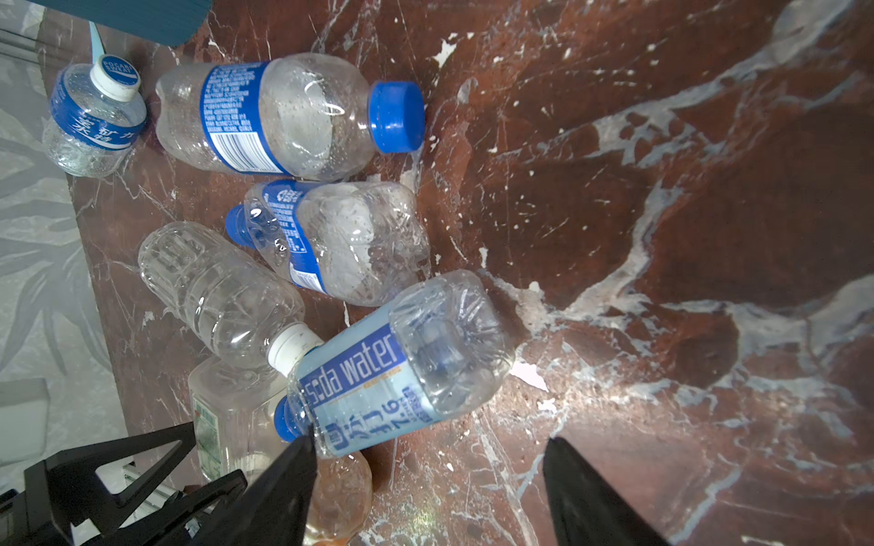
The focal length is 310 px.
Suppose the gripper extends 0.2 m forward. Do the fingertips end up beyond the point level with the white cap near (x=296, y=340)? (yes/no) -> Yes
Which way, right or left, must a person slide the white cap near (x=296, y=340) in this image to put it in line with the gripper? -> Right
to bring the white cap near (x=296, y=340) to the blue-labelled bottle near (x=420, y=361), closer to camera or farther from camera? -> Closer
